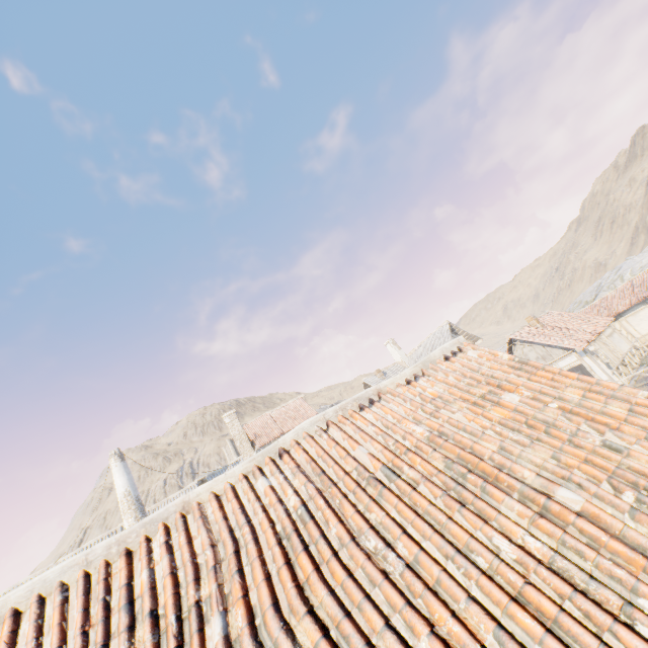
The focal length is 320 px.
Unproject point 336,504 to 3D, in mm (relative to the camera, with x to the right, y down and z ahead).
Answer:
(131, 1868, 3350)

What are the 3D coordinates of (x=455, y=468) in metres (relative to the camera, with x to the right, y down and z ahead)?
(1.38, 1.52, 3.41)

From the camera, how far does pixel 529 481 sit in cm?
315

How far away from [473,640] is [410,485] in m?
1.27

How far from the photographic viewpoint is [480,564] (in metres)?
2.56

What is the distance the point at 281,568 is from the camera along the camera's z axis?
2803 millimetres

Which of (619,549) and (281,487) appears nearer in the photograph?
(619,549)

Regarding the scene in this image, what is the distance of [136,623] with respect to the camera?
8.84 ft

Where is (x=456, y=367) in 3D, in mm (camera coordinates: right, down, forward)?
(2109, 687, 5172)

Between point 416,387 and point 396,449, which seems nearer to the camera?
point 396,449

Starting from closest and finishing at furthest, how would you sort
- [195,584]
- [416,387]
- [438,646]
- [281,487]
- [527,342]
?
[438,646] < [195,584] < [281,487] < [416,387] < [527,342]

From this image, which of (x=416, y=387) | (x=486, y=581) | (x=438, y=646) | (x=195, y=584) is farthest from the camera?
(x=416, y=387)

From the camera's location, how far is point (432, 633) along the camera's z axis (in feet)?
7.20

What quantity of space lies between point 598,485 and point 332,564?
2508 mm

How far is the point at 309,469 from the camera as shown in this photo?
12.6 feet

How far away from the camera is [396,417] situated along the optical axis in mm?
4352

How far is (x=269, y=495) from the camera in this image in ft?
11.7

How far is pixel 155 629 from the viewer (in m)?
2.59

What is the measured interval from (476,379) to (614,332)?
1005 inches

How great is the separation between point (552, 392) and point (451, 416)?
4.40 ft

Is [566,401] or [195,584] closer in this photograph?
[195,584]

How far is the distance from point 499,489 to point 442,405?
4.50 ft

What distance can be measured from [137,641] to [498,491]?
329cm
